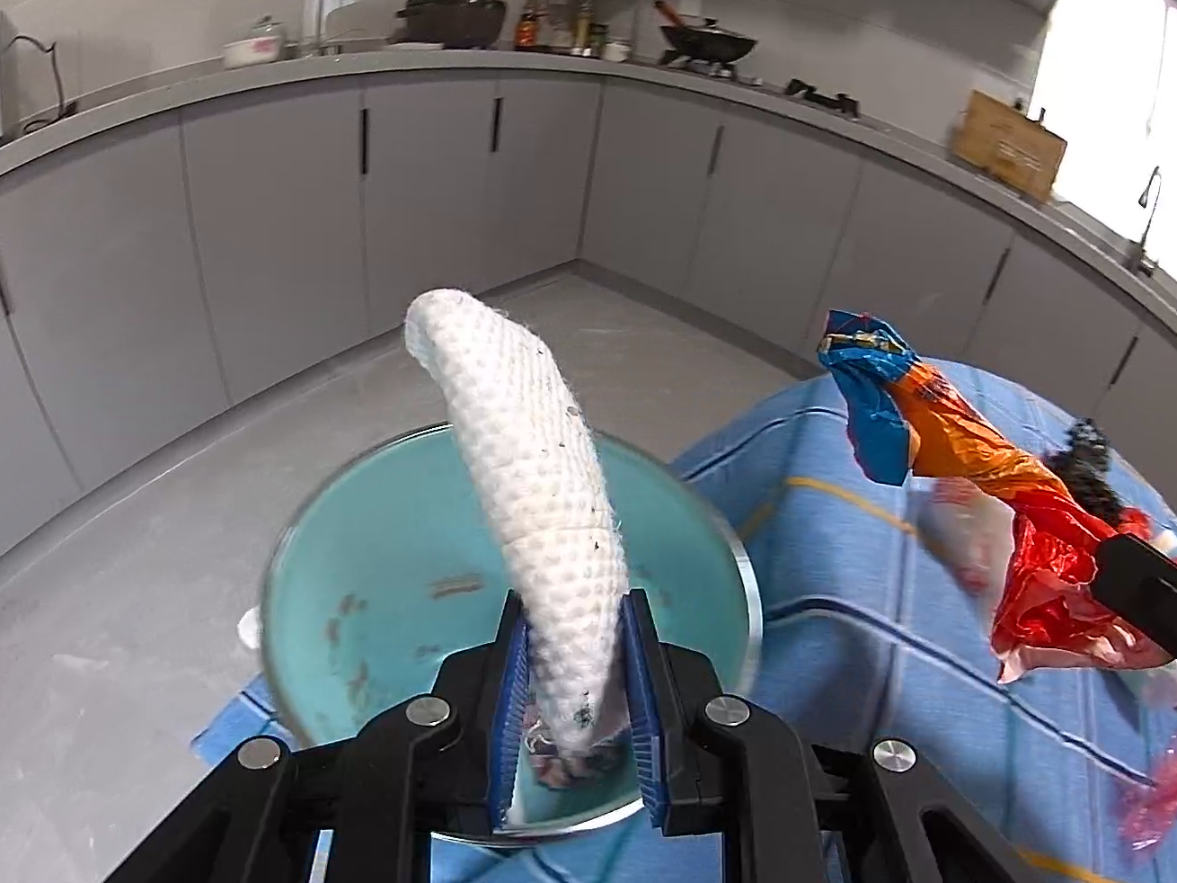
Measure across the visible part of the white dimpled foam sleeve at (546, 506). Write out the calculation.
Physical span: about 2.7 cm
Edges: (491, 527), (605, 485)
Span in the image = sqrt((605 - 491)^2 + (527 - 485)^2) = 121 px
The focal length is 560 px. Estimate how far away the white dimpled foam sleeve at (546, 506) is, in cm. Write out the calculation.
Distance = focal length * physical span / span in the image = 560 * 2.7 / 121 = 12.5 cm
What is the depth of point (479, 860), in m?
0.302
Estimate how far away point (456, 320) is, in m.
0.117
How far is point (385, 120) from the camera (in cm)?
95.8
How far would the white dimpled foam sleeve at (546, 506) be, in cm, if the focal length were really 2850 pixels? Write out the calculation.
Distance = focal length * physical span / span in the image = 2850 * 2.7 / 121 = 63.6 cm
